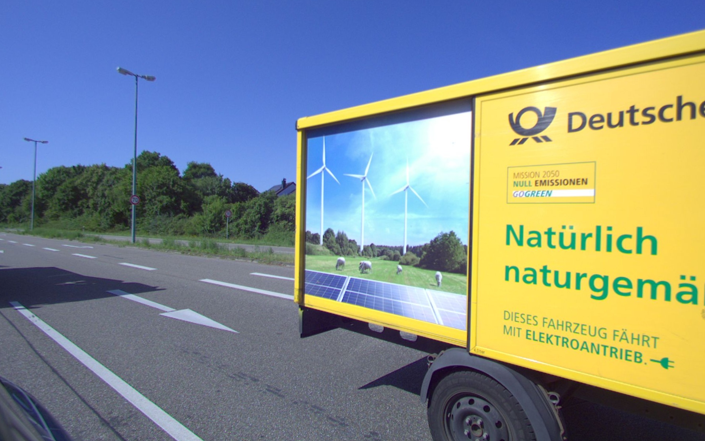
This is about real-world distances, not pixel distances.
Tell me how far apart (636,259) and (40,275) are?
13989 mm

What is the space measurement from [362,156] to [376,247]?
630 millimetres

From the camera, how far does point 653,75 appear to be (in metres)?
1.66

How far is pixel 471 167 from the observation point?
2260mm

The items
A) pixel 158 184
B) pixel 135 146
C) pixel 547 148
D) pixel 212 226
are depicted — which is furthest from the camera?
pixel 158 184

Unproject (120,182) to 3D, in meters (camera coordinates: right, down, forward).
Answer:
(-34.39, -5.45, 57.99)

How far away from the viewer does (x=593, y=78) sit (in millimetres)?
1805

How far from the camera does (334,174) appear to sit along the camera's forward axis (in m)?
2.97

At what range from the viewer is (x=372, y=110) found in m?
2.63

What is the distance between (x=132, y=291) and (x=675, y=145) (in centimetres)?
924

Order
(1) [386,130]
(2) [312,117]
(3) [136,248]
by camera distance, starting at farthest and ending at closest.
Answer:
(3) [136,248] > (2) [312,117] > (1) [386,130]

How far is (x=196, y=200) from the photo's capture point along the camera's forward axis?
197ft

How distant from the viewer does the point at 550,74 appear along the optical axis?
190 cm

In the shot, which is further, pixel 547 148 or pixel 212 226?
pixel 212 226

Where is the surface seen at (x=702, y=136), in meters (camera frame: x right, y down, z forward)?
(1.39, -0.32, 1.57)

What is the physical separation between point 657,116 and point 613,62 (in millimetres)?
303

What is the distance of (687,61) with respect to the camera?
1579 mm

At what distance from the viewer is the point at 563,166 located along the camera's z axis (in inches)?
74.3

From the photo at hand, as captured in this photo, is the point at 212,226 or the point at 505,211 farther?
the point at 212,226

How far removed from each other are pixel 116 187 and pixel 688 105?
220ft

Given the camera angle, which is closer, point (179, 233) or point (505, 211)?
point (505, 211)

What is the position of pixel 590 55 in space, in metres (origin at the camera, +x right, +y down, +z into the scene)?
(1.08, -0.73, 1.80)

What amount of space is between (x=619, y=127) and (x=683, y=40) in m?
0.37
